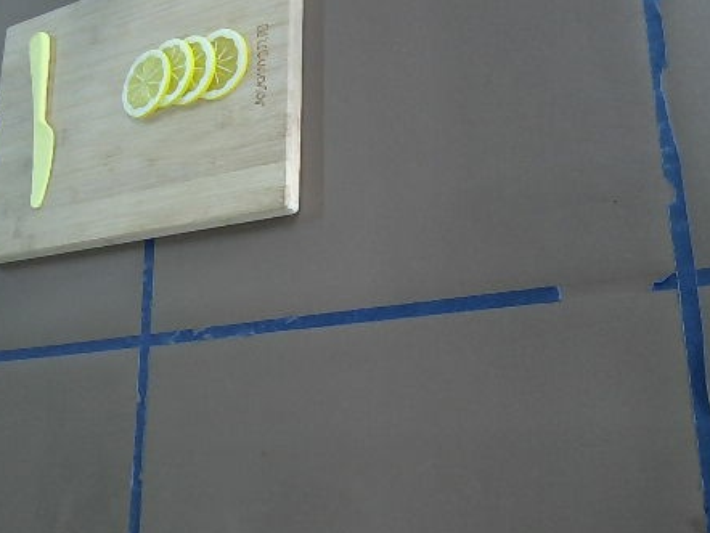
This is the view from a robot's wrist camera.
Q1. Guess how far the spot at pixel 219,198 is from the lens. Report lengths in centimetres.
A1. 57 cm

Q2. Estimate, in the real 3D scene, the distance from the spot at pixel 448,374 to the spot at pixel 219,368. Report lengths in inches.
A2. 7 in

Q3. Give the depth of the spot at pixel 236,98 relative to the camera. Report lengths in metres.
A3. 0.58 m

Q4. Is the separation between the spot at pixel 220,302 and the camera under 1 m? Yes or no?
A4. yes

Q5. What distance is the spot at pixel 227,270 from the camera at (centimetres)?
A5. 57 cm

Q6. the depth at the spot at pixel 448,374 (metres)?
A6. 0.47 m

